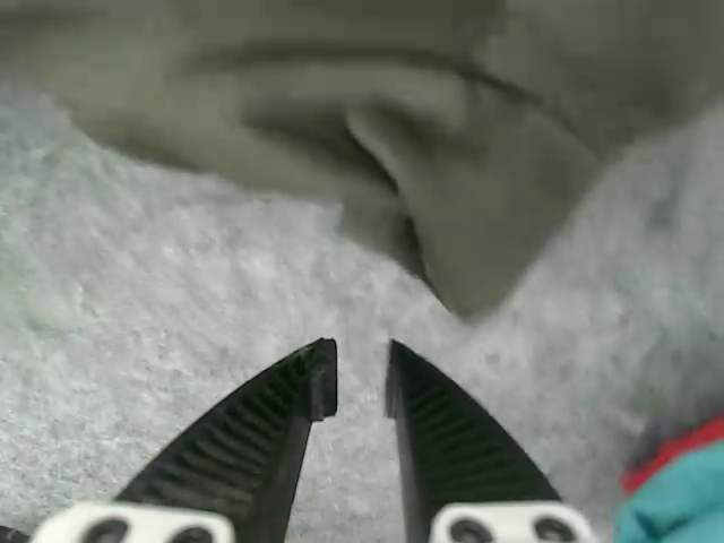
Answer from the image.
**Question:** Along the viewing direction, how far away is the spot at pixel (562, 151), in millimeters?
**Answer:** Somewhere near 132 mm.

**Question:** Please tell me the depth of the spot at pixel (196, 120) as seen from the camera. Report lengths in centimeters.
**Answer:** Its depth is about 13.0 cm.

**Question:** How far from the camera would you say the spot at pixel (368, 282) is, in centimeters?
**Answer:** Close to 15.6 cm.

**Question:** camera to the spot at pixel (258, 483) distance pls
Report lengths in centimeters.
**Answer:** The spot at pixel (258, 483) sits about 8.4 cm away.

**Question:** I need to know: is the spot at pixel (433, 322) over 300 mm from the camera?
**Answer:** no

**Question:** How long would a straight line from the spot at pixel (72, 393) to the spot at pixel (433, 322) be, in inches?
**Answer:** The distance is about 5.3 in.

